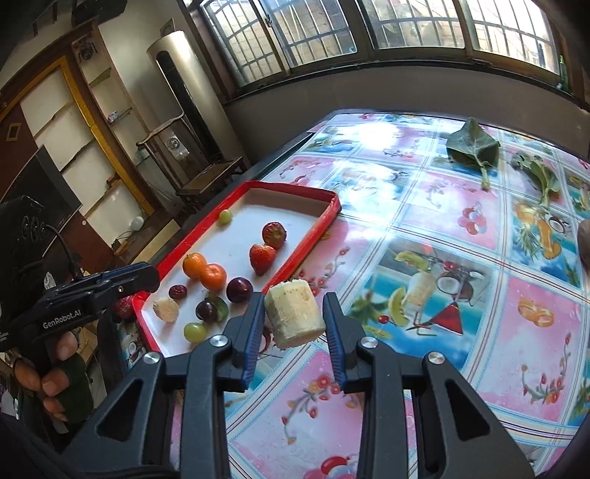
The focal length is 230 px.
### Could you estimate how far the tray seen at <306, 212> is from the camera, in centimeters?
31.8 centimeters

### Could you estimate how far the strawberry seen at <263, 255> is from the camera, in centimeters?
25.5 centimeters

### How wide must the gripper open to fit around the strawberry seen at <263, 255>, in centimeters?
2.7 centimeters

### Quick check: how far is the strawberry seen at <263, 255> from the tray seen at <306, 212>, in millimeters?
100 millimeters

